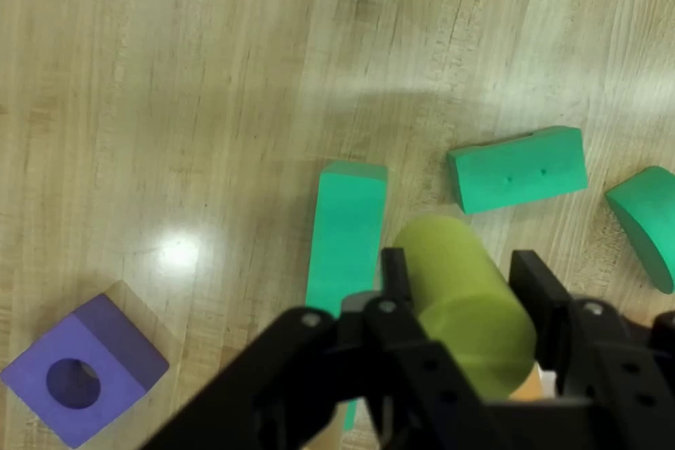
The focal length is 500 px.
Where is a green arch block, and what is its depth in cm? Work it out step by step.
Position in the image: (347, 232)
Edge pixels: (312, 235), (379, 243)
Size in pixels = √((379 − 312)² + (243 − 235)²) = 67 px
Physical size ≈ 3.7 cm
Distance from the camera = focal length × physical size / size in pixels = 500 × 3.7 / 67 = 27.6 cm
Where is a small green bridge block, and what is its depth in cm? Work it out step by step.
Position in the image: (519, 168)
Edge pixels: (453, 184), (584, 154)
Size in pixels = √((584 − 453)² + (184 − 154)²) = 134 px
Physical size ≈ 7.8 cm
Distance from the camera = focal length × physical size / size in pixels = 500 × 7.8 / 134 = 29.1 cm
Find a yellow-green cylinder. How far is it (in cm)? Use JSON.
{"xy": [472, 314], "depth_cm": 14.3}
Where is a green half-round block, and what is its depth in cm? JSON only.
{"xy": [673, 230], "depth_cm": 30.0}
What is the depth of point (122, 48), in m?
0.335
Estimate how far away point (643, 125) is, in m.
0.326
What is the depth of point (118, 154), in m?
0.350
